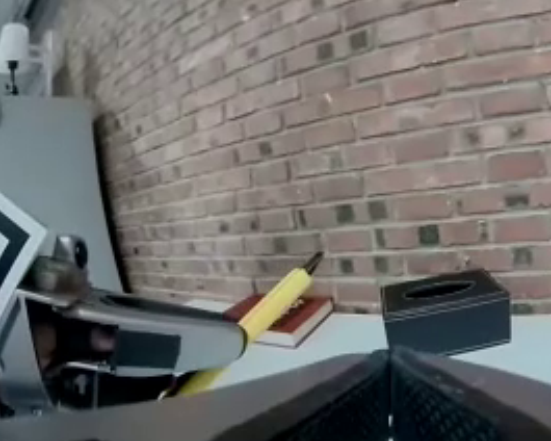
[INFO] the spot at (491, 42) camera distance: 40 centimetres.
[INFO] lens-to-knife seen at (265, 308) distance: 22 centimetres.
[INFO] the spot at (246, 394) vs the spot at (321, 219) farther: The spot at (321, 219).
[INFO] which nearer the spot at (246, 192) vs the spot at (242, 392): The spot at (242, 392).
